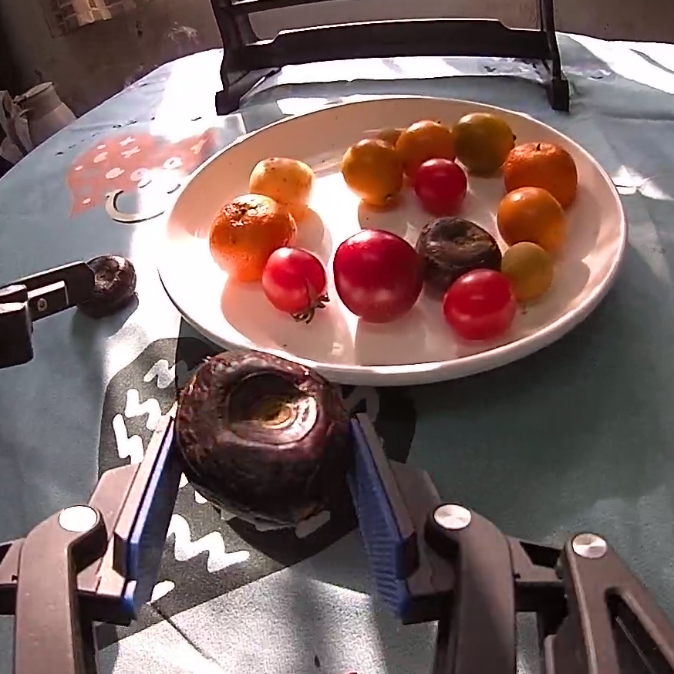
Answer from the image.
Input: Imagine showing someone this image flipped left-to-right; which object would they see farther right, the red tomato at (379, 269) or the dark round fruit at (263, 439)?
Output: The dark round fruit
Input: Were the two exactly the same model, which would appear bigger in this gripper's view, the orange at (250, 227) or the dark round fruit at (263, 439)?
Output: The dark round fruit
Input: To pass between the red tomato at (379, 269) and the dark round fruit at (263, 439) without going around either, which side of the dark round fruit at (263, 439) should the fingers skim past, left or right?
Output: Right
